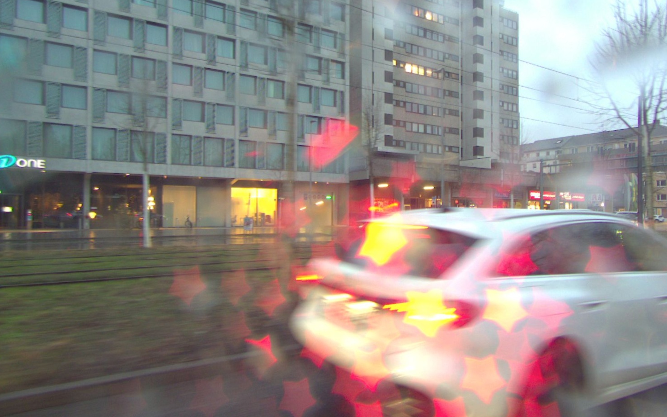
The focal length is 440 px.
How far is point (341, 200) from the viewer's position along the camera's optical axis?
151 ft

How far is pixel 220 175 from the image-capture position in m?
39.9

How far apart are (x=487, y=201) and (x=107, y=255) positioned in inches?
2066

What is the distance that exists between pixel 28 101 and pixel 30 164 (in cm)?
427

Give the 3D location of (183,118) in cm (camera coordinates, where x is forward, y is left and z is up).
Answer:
(3606, 1233, 713)

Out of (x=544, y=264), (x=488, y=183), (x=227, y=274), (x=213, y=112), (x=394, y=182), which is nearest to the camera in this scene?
(x=544, y=264)

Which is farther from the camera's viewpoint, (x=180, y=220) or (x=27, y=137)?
(x=180, y=220)

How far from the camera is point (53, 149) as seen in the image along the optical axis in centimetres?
3134

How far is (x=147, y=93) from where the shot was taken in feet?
50.7

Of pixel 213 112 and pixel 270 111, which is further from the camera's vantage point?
pixel 270 111

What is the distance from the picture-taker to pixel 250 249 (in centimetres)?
1322

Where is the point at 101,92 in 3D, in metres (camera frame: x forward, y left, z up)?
(32.80, 17.49, 8.36)

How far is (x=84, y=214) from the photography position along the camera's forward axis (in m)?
33.6

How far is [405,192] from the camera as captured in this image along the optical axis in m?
48.3

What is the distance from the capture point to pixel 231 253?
38.2 ft

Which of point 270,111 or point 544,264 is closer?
point 544,264

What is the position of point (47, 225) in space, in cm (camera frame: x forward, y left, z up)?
(3280, 2156, -124)

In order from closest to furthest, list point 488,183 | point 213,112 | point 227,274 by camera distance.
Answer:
point 227,274
point 213,112
point 488,183

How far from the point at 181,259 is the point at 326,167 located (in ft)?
117

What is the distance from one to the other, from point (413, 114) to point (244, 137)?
33.5 metres

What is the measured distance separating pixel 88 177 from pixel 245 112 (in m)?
13.7

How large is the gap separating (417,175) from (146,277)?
43.0 m

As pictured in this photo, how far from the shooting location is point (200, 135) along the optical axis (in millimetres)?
36955
